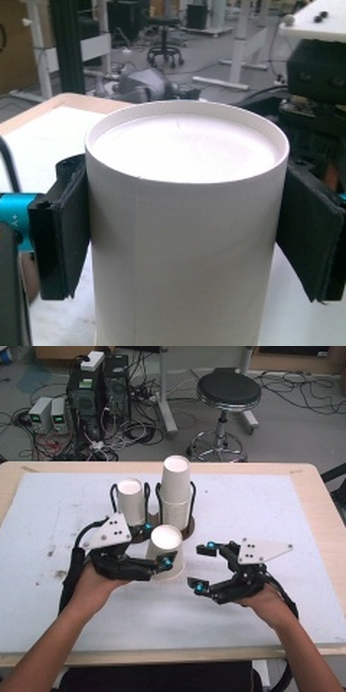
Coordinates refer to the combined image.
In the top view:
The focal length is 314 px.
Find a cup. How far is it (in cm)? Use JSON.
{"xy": [186, 232], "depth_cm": 7.0}
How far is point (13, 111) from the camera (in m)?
2.16
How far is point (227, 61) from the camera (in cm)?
339.8
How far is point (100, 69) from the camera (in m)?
2.84
